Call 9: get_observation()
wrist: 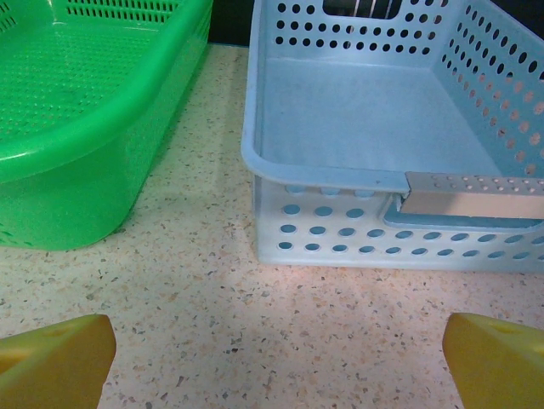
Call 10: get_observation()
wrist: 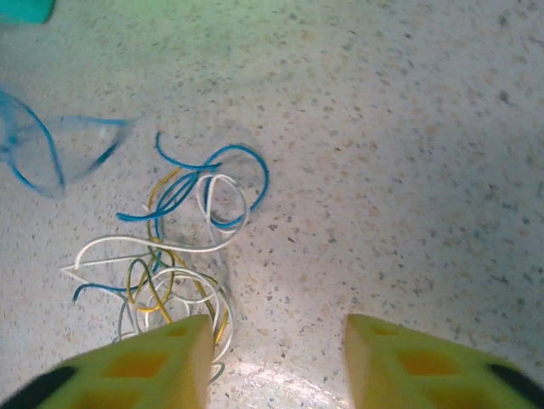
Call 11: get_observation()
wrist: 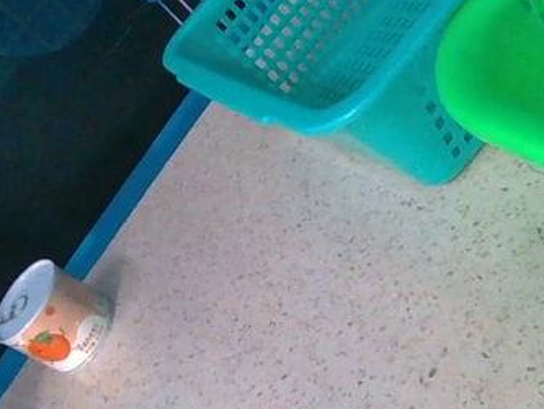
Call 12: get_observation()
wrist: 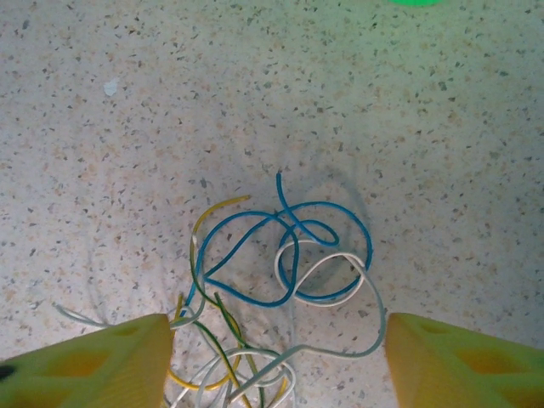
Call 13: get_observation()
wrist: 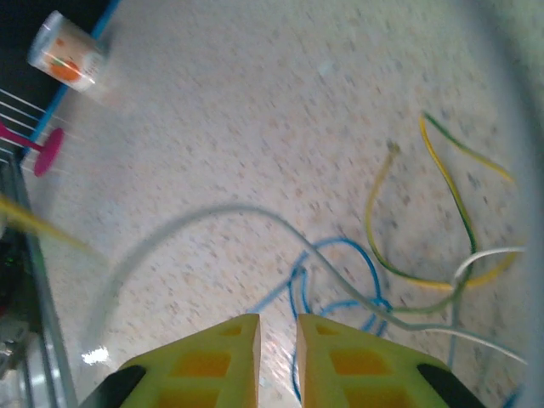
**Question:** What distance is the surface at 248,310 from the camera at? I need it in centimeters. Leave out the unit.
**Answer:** 17.5

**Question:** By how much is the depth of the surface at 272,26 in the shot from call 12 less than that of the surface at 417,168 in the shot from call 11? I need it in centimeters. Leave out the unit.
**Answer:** 18.0

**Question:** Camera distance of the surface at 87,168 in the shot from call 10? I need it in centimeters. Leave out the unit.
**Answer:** 25.7

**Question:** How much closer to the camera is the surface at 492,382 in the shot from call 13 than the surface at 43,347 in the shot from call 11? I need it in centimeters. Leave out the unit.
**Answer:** 38.3

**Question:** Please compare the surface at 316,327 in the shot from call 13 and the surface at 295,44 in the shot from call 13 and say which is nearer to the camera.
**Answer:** surface at 316,327 in the shot from call 13

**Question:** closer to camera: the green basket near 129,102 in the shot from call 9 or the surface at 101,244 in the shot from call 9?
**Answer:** green basket near 129,102 in the shot from call 9

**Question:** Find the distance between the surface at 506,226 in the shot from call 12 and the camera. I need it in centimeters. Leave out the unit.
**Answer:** 14.9

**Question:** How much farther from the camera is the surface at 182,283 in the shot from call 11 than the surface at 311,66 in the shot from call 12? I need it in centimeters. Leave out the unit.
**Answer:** 32.6

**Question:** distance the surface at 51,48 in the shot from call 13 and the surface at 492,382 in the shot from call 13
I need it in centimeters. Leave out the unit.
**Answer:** 50.3

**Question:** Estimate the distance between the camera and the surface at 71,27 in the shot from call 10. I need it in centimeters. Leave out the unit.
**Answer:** 29.8

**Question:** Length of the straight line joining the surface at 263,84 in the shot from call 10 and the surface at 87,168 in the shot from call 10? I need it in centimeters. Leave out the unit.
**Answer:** 16.2

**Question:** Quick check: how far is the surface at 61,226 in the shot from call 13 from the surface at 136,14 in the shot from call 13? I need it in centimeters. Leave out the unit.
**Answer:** 28.8

